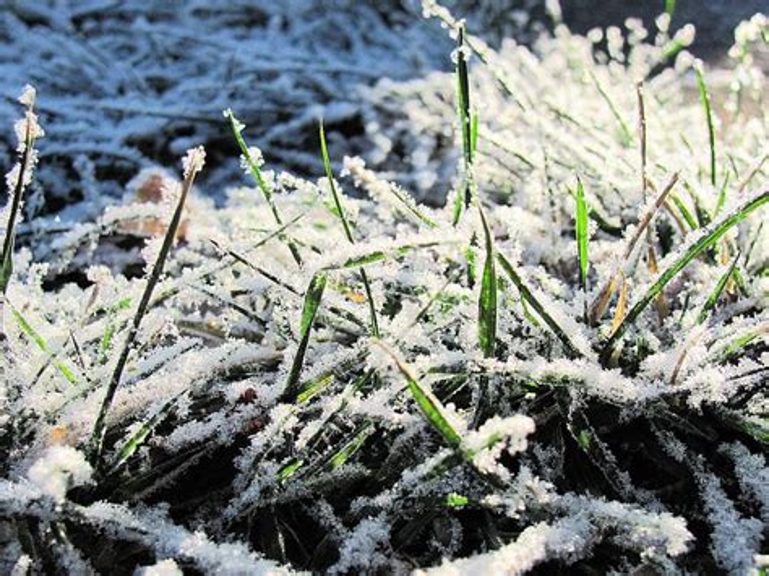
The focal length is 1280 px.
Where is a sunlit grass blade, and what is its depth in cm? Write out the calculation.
Position in the image: (145, 304)
Opposite edges: (93, 463), (200, 148)
Apparent span = sqrt((200 - 93)^2 + (463 - 148)^2) = 333 px
True span: about 6.0 cm
Distance = focal length * true span / apparent span = 1280 * 6.0 / 333 = 23.1 cm
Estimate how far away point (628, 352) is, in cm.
27.1
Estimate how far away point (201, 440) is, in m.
0.260
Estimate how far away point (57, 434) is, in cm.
24.5
